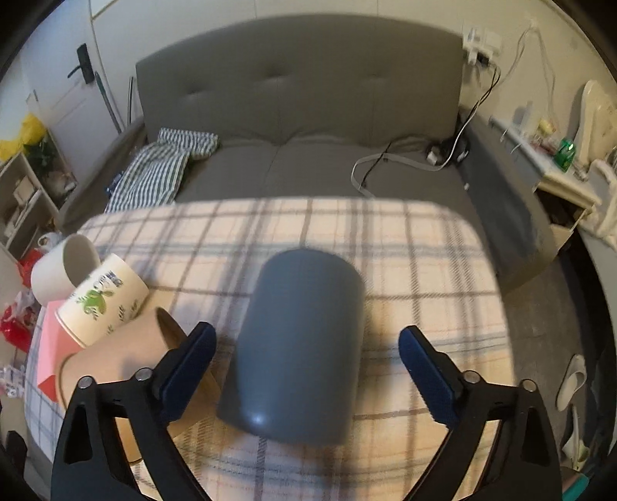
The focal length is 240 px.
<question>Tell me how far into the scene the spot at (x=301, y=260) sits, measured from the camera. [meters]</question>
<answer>Close to 0.126 meters.</answer>
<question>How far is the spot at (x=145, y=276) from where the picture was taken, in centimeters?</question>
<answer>That's 20.5 centimeters.</answer>
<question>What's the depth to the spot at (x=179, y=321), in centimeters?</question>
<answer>About 17.7 centimeters from the camera.</answer>
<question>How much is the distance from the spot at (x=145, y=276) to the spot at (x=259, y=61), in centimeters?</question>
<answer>I get 69.4 centimeters.</answer>
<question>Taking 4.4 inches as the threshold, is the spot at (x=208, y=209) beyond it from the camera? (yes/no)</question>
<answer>Yes</answer>
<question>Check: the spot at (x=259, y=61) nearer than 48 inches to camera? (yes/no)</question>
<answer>Yes</answer>
